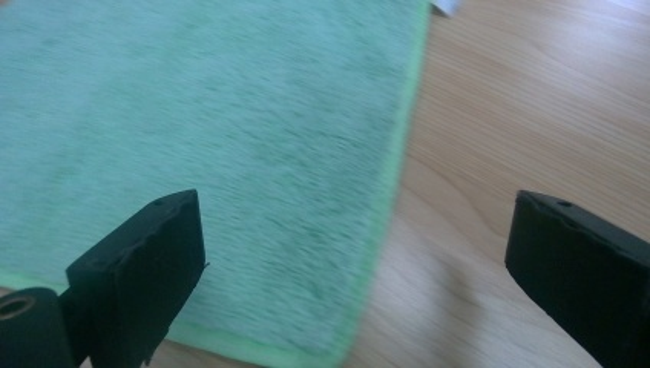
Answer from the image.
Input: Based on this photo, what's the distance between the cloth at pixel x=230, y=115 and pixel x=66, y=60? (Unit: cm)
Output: 10.3 cm
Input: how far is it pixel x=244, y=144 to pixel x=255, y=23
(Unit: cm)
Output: 8.3 cm
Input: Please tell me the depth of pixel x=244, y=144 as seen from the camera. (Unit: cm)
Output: 14.9 cm
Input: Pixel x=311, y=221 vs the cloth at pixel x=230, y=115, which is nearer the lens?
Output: pixel x=311, y=221
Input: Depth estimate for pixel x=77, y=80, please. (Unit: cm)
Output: 17.1 cm
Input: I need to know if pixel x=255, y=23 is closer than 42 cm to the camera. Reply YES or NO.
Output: YES
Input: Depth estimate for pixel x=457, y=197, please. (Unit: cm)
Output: 13.4 cm
